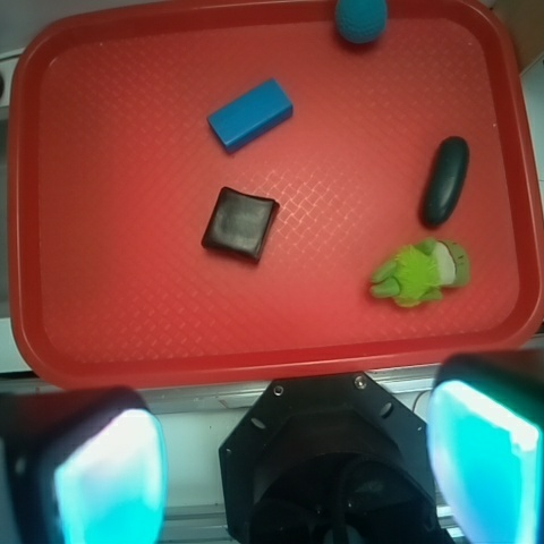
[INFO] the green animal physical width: 4.2 centimetres
